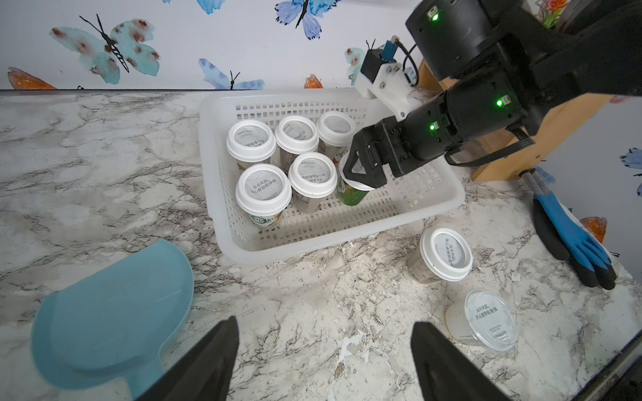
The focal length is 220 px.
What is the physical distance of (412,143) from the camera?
244 millimetres

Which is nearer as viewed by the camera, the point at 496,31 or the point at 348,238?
the point at 496,31

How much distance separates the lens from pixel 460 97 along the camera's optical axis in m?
0.190

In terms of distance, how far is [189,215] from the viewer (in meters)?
0.343

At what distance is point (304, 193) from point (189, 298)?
0.619ft

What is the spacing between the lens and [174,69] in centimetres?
46.9

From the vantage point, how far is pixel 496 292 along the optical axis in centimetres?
38.7

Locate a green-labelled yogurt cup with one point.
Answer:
(352, 195)

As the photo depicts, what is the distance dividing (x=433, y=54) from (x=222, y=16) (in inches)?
17.56

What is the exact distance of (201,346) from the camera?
7.5 cm

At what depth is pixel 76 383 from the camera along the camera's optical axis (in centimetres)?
21.3

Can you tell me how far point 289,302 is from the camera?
30.9cm

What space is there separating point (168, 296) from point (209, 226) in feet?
0.324

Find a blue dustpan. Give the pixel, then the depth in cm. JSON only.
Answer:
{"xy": [114, 312], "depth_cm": 26.1}

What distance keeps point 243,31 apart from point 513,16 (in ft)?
1.571

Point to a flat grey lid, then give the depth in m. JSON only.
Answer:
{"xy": [490, 319], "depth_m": 0.296}

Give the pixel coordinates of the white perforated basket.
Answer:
(345, 224)

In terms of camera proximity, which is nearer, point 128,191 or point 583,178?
point 128,191

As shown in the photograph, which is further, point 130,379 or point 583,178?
point 583,178

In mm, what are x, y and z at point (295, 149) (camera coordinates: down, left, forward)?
(-78, 43, 344)

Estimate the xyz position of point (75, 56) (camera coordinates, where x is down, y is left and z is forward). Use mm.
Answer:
(-249, 446, 403)
